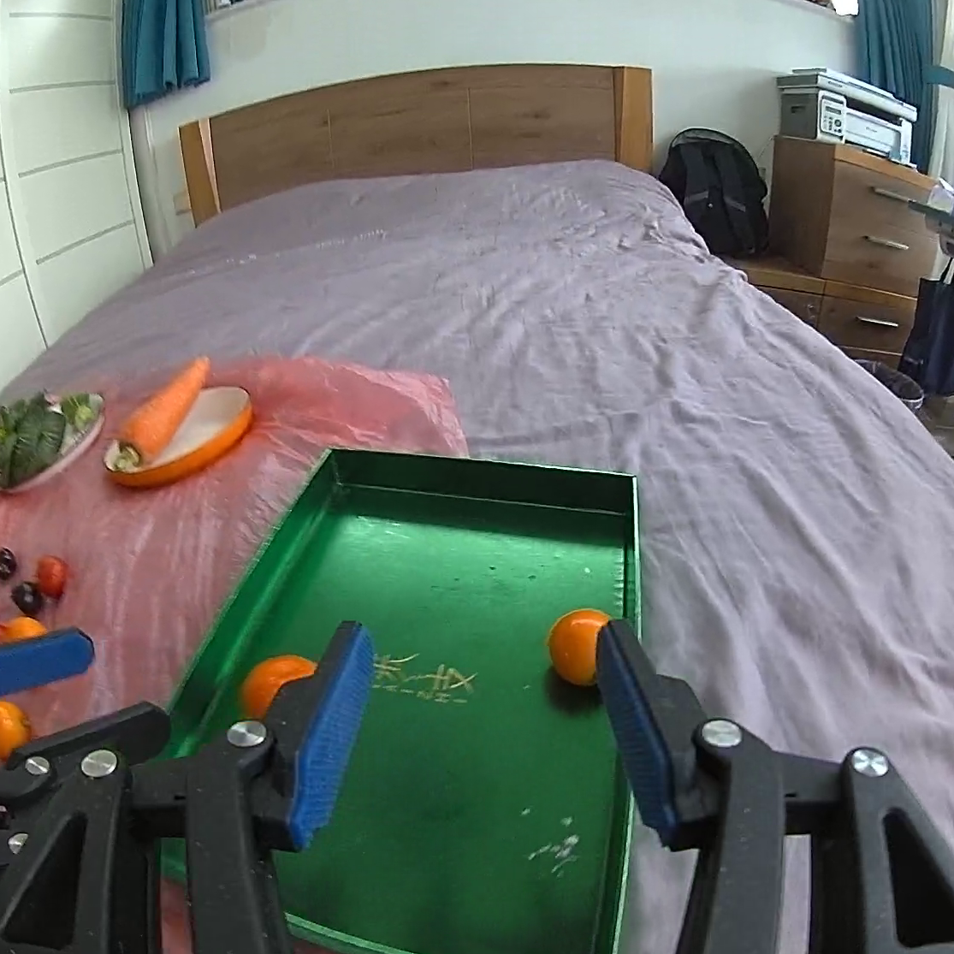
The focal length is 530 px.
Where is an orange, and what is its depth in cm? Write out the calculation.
Pixel: (572, 641)
Edges: (566, 680), (583, 609)
Apparent size = √((583 − 566)² + (680 − 609)²) = 73 px
Actual size ≈ 3.6 cm
Depth = focal length × actual size / apparent size = 530 × 3.6 / 73 = 26.1 cm
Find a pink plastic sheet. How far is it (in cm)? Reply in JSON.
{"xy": [154, 560], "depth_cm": 32.8}
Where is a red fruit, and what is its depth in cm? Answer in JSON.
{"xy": [54, 571], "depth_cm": 30.9}
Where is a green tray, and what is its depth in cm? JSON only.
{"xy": [472, 846], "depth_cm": 19.5}
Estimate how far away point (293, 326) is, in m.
0.68
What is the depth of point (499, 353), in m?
0.57
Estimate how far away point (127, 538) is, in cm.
34.4
